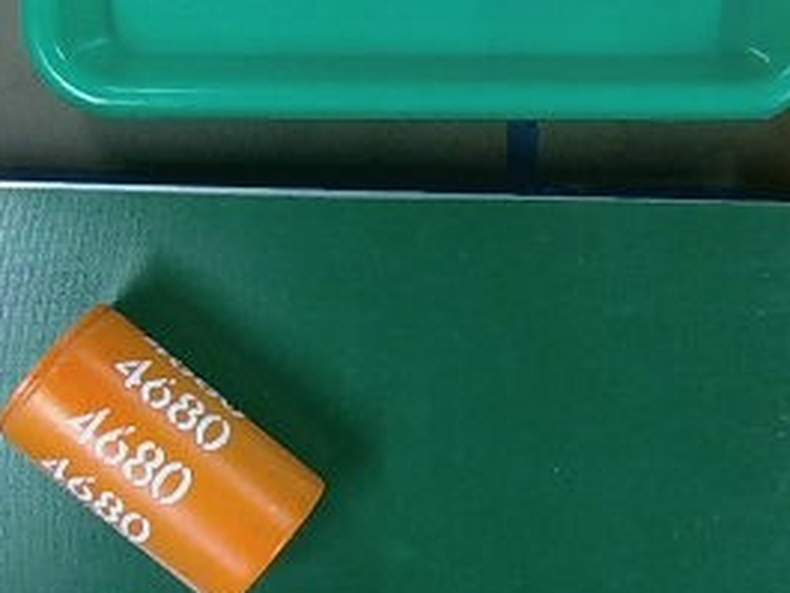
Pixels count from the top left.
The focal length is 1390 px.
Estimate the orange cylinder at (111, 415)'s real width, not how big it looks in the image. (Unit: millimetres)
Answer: Approximately 48 mm.
